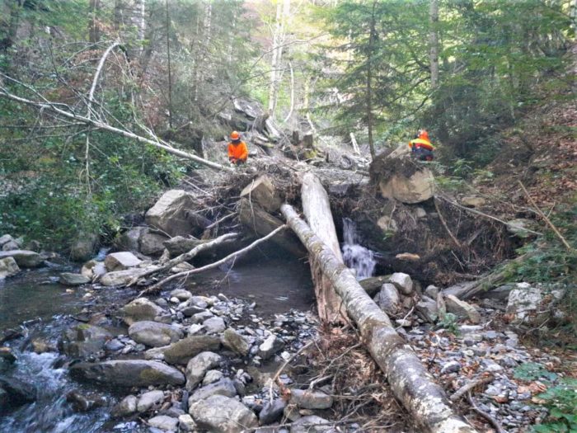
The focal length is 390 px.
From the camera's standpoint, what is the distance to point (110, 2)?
14.3m

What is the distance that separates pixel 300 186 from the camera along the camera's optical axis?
8383mm

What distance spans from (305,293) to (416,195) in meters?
2.92

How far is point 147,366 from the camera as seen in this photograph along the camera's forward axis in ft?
14.5

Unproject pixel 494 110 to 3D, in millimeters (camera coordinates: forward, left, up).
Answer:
(9016, -4815, 2470)

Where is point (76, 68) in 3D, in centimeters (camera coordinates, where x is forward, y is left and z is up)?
(927, 511, 357)

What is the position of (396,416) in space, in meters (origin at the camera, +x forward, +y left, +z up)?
(3.28, -0.92, -1.70)

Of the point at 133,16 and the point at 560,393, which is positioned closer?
the point at 560,393

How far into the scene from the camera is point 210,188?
973cm

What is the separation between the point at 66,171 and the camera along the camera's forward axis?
27.7 feet

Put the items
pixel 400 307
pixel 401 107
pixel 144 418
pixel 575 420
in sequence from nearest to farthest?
pixel 575 420, pixel 144 418, pixel 400 307, pixel 401 107

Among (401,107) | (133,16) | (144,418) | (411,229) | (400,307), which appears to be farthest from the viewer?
(133,16)

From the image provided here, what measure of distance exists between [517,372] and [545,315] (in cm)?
195

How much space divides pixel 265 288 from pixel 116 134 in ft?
17.9

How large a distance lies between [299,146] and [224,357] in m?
10.3

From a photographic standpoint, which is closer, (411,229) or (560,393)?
(560,393)

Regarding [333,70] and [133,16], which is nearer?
[333,70]

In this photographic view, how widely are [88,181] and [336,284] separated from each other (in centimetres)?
603

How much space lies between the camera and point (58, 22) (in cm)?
1070

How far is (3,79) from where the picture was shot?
28.5ft

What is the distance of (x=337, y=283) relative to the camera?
16.7 feet

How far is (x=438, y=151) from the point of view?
397 inches

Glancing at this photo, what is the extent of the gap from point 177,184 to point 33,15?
562 cm
